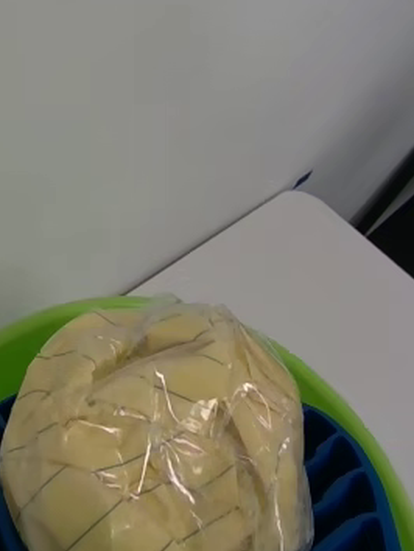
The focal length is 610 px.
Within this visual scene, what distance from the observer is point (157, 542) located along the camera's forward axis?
86 millimetres

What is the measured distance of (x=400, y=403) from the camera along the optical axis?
1.753ft

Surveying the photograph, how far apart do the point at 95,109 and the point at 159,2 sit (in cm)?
5.6

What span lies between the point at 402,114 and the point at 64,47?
2.338 ft

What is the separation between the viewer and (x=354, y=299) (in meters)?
0.589

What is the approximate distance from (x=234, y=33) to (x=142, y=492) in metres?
0.282

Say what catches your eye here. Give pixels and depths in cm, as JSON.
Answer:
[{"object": "trash", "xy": [157, 478], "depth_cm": 9.0}]

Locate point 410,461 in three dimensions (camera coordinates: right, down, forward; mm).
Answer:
(156, 142, 503)

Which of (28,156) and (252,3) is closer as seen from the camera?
(28,156)

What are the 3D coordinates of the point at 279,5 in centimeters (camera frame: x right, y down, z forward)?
(4.1, -15.3, 33.6)

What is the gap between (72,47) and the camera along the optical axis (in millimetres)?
228

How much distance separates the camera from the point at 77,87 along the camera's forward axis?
0.249 meters

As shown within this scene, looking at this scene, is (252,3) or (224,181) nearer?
(252,3)

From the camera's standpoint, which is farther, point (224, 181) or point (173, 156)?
point (224, 181)

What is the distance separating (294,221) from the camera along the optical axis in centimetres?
62.6

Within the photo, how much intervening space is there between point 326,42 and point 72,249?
237 mm

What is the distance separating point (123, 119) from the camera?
0.298 metres

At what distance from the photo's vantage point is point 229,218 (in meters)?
0.571
